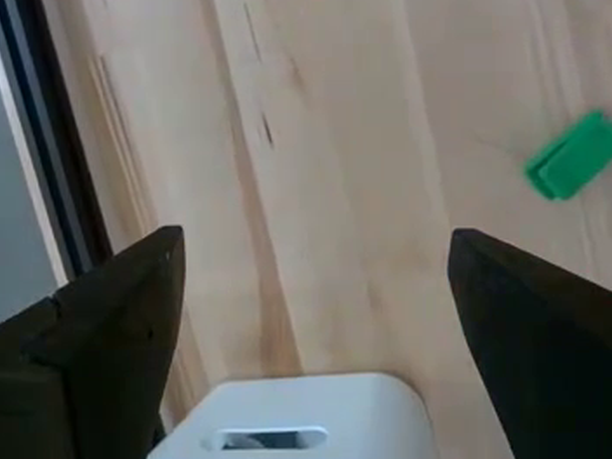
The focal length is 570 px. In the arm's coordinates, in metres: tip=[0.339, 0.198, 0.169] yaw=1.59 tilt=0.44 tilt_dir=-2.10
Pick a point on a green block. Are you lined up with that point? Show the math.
Green block: pixel (569, 162)
Where the gripper would land: (428, 167)
Offset right in the picture ~ 0.056 m
Offset up in the picture ~ 0.006 m
Picture right, in the arm's axes = (cos(yaw), sin(yaw)) = (cos(1.59), sin(1.59)) = (-0.019, 1.000)
Picture up, in the arm's axes = (-sin(yaw), cos(yaw)) = (-1.000, -0.019)
Move = offset right * picture right + offset up * picture up = 0.056 * (-0.019, 1.000) + 0.006 * (-1.000, -0.019) = (-0.007, 0.056) m
Goal = tip + move = (0.339, 0.198) + (-0.007, 0.056) = (0.332, 0.254) m
Length of the move = sqrt((-0.007)**2 + 0.056**2) = 0.056 m
Lined up (within 0.02 m)? 0.056 >= 0.02, so no
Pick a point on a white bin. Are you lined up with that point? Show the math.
White bin: pixel (341, 423)
Where the gripper would land: (428, 167)
Offset right in the picture ~ -0.028 m
Offset up in the picture ~ -0.108 m
Picture right, in the arm's axes = (cos(yaw), sin(yaw)) = (cos(1.59), sin(1.59)) = (-0.019, 1.000)
Picture up, in the arm's axes = (-sin(yaw), cos(yaw)) = (-1.000, -0.019)
Move = offset right * picture right + offset up * picture up = -0.028 * (-0.019, 1.000) + (-0.108) * (-1.000, -0.019) = (0.109, -0.026) m
Goal = tip + move = (0.339, 0.198) + (0.109, -0.026) = (0.448, 0.172) m
Length of the move = sqrt(0.109**2 + (-0.026)**2) = 0.112 m
Lined up (within 0.02 m)? 0.112 >= 0.02, so no
